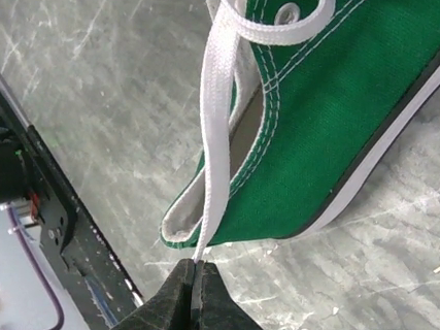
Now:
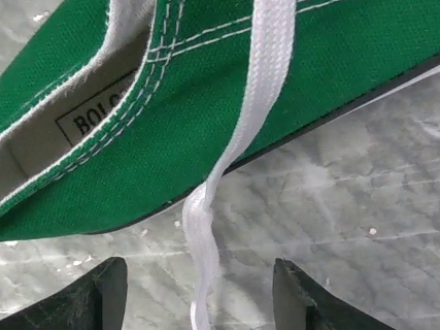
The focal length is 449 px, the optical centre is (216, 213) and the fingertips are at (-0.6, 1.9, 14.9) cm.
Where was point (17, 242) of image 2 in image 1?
[232, 243]
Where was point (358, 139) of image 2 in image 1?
out of view
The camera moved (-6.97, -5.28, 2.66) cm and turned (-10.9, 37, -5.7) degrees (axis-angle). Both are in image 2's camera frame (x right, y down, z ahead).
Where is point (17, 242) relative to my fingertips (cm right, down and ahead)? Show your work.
Same point in image 1: (232, 243)
Lens distortion: small
Without the rotation = (232, 243) rotated by (10.9, -37, 5.7) degrees = (-99, 136)
Parallax in x = -99 - 17 = -116 px
Pixels from centre = -99 - 216 = -315 px
Depth = (focal length * move right - pixels from centre * move ahead) / parallax = (449 * (-6.97) - (-315) * 2.66) / (-116) = (-3129.53 - (-837.9)) / (-116) = -2291.63 / (-116) = 19.8 cm
Right of the camera = (x - centre x) * depth / focal length = (17 - 216) * 19.8 / 449 = -8.8 cm
Down from the camera = (y - centre y) * depth / focal length = (242 - 213) * 19.8 / 449 = 1.3 cm
Offset = (right, down, depth) - fingertips = (-8.8, 1.3, 19.8) - (-0.6, 1.9, 14.9) = (-8.2, -0.6, 4.9) cm
Is that point where the fingertips would close? no
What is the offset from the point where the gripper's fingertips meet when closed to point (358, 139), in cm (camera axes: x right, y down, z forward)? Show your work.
Same point in image 1: out of view, so can't triangulate
Estimated depth: about 15.2 cm
Right of the camera = (x - centre x) * depth / focal length = (358 - 216) * 15.2 / 449 = 4.8 cm
Down from the camera = (y - centre y) * depth / focal length = (139 - 213) * 15.2 / 449 = -2.5 cm
Offset = (right, down, depth) - fingertips = (4.8, -2.5, 15.2) - (-0.6, 1.9, 14.9) = (5.4, -4.4, 0.3) cm
Is that point where the fingertips would close? no
